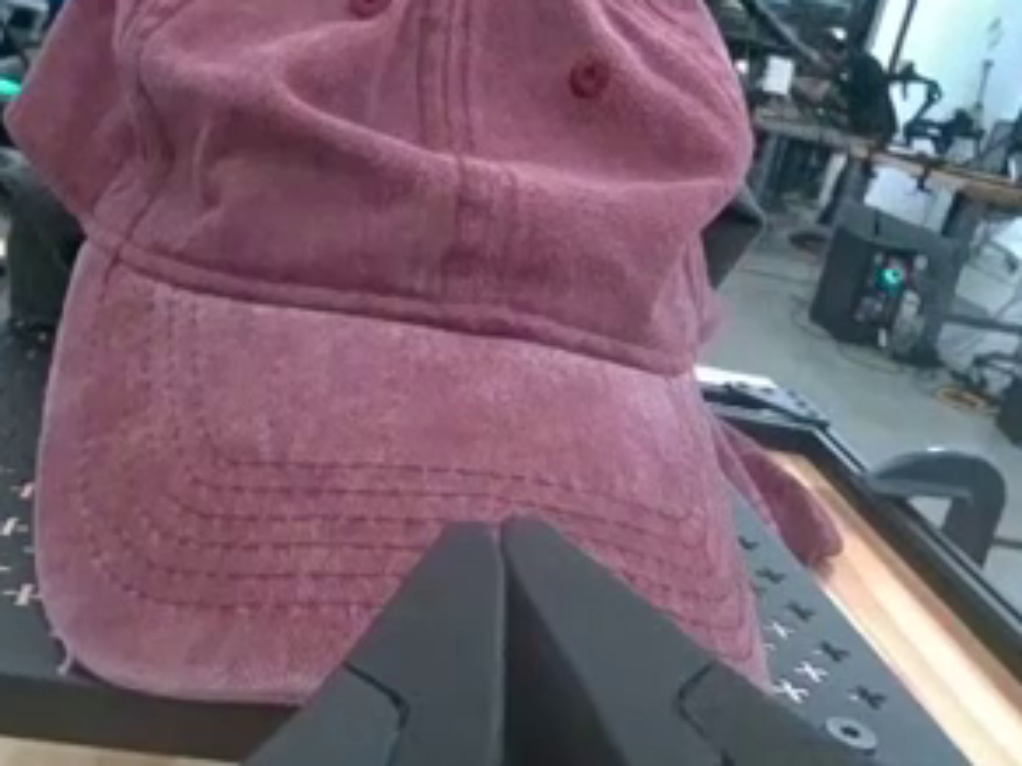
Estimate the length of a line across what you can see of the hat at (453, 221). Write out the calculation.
True size: about 13.3 cm
Edge pixels: (88, 241), (717, 208)
Size in the image = sqrt((717 - 88)^2 + (241 - 208)^2) = 630 px
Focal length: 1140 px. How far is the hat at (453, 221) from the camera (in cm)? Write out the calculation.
Depth = focal length * true size / size in the image = 1140 * 13.3 / 630 = 24.1 cm
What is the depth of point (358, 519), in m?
0.18
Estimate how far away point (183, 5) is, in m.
0.24
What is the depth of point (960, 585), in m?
0.59
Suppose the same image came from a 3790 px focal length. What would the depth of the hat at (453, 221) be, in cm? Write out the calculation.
Depth = focal length * true size / size in the image = 3790 * 13.3 / 630 = 80.0 cm
